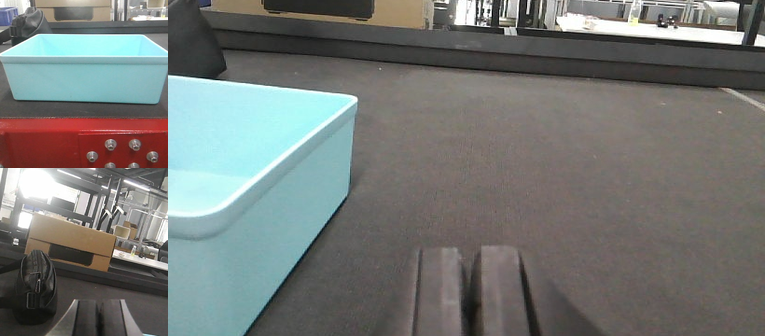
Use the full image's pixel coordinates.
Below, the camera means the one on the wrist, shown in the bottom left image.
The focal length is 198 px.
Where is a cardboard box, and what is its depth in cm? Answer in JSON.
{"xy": [69, 242], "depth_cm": 111.4}
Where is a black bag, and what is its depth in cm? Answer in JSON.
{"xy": [36, 286], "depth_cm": 58.3}
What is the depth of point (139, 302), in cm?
106.3
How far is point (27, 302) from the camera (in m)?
0.543
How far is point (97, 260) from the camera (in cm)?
118.4
